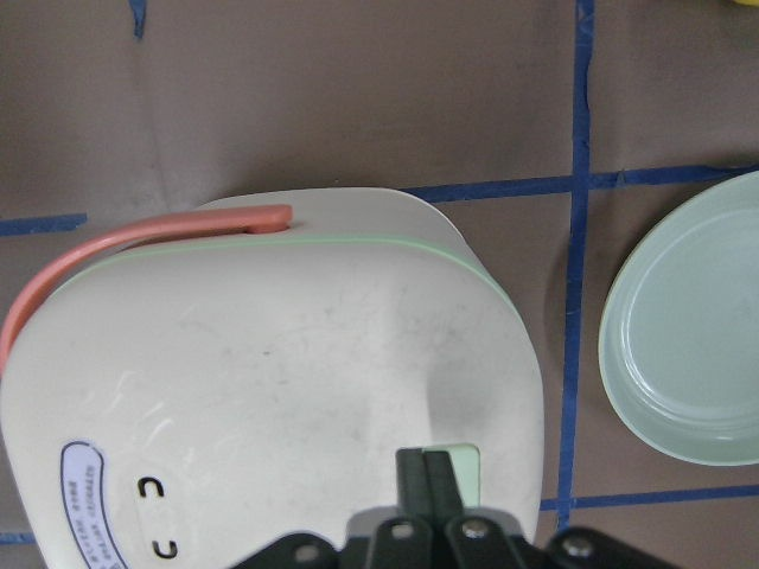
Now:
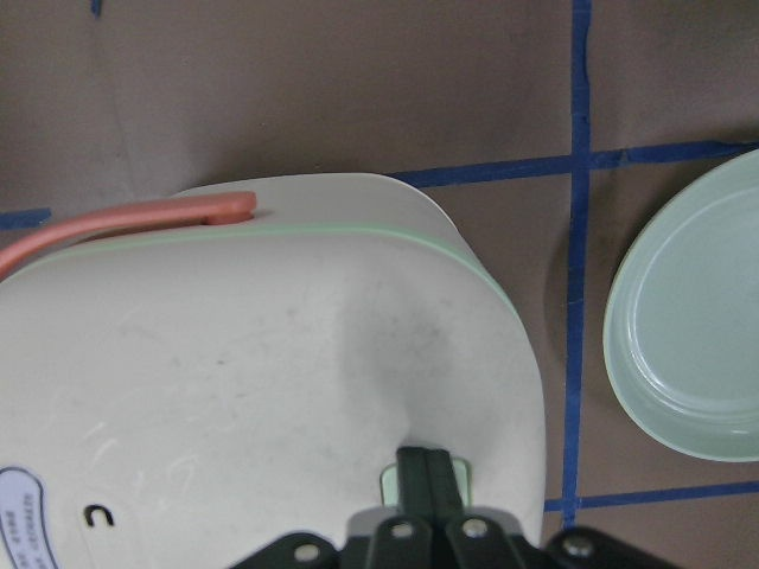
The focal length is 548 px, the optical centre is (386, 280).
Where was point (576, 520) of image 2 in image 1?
[571, 520]
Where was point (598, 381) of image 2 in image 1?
[593, 387]
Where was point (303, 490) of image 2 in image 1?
[332, 468]
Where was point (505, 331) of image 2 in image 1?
[512, 332]
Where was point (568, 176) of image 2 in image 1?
[568, 194]
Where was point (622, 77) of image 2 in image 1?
[619, 106]
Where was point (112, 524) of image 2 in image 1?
[161, 495]
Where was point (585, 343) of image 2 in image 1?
[581, 351]
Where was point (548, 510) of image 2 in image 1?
[544, 509]
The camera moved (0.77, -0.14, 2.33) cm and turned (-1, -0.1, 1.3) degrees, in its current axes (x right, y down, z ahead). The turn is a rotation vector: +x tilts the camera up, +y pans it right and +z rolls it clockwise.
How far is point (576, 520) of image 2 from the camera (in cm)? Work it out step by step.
Match in image 1: (571, 520)
Lens distortion: small
With the camera's turn undone = (571, 520) rotated by (1, 0.1, -1.3) degrees = (576, 505)
Parallax in y = 505 - 520 = -15 px
Pixels from centre = 505 - 280 = 225 px
Depth = (focal length * move down - pixels from centre * move ahead) / parallax = (548 * (-0.14) - 225 * 2.33) / (-15) = (-76.72 - 524.25) / (-15) = -600.97 / (-15) = 40.1 cm
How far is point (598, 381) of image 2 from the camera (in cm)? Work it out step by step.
Match in image 1: (593, 387)
Lens distortion: small
With the camera's turn undone = (593, 387) rotated by (1, 0.1, -1.3) degrees = (596, 372)
Parallax in y = 372 - 381 = -9 px, too small to triangulate
Estimated depth: about 35.5 cm
